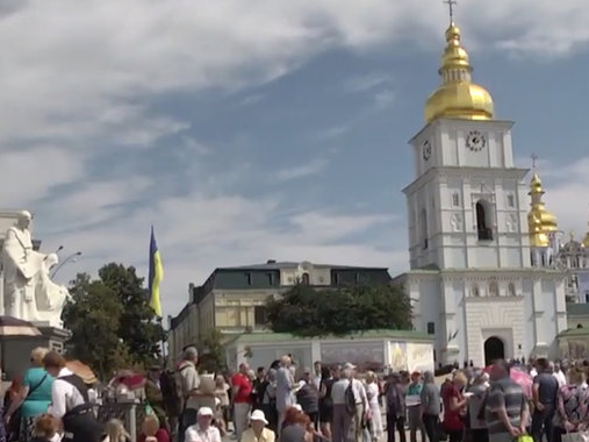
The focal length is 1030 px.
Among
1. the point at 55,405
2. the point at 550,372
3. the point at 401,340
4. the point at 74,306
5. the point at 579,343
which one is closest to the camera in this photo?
the point at 55,405

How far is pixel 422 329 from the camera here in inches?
2981

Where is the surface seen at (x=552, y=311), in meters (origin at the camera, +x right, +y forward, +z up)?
(19.74, 78.43, -6.89)

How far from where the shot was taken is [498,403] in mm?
11447

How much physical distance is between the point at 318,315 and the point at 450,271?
13.9m

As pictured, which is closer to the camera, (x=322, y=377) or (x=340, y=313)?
(x=322, y=377)

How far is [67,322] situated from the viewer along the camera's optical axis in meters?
51.6

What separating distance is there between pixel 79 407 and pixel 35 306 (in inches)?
723

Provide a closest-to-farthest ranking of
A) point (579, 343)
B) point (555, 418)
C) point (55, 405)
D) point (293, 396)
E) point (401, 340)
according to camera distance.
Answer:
1. point (55, 405)
2. point (555, 418)
3. point (293, 396)
4. point (401, 340)
5. point (579, 343)

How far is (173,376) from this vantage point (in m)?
16.9

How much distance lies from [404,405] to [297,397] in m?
2.25

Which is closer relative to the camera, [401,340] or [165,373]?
[165,373]

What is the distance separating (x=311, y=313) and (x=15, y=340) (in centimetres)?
4995

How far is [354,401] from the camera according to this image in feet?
59.2

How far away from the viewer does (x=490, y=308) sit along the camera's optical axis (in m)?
77.1

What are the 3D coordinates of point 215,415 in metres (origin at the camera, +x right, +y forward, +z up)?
(-1.10, 14.42, -2.71)

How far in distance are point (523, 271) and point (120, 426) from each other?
70.0 metres

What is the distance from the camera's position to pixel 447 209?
78.9 meters

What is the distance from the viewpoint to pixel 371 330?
62706 millimetres

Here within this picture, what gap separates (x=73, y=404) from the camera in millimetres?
9084

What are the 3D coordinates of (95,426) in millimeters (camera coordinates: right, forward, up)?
(-1603, 8414, -1656)

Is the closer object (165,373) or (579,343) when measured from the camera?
(165,373)

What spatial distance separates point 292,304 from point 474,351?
578 inches
